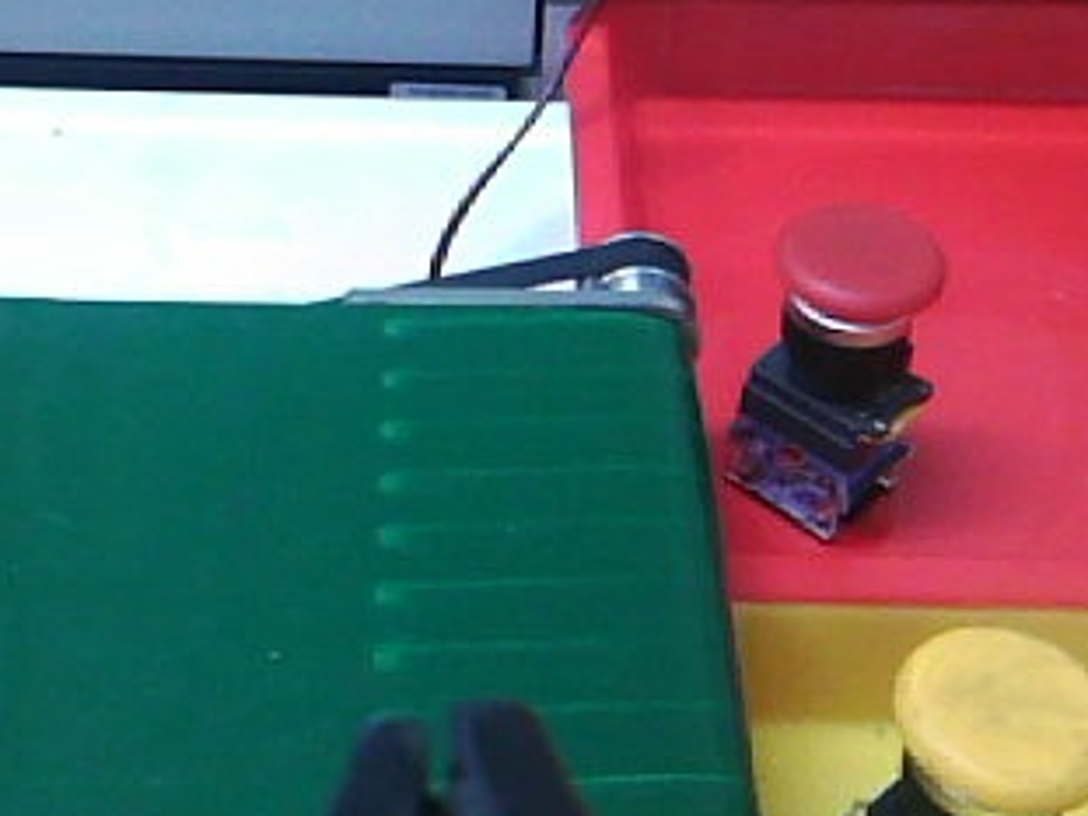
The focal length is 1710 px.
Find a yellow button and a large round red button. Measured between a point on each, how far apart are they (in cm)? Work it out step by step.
Yellow button: pixel (1005, 719), depth ≈ 29.4 cm
Large round red button: pixel (865, 264), depth ≈ 38.2 cm
Gap across the image ≈ 8.4 cm
Depth gap = 38.2 − 29.4 = 8.8 cm
Straight-line distance = √(gap across the image² + depth gap²) = √(8.4² + 8.8²) = 12.2 cm
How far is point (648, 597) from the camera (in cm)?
32.4
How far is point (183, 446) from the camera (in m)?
0.352
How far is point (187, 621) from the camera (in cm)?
32.0
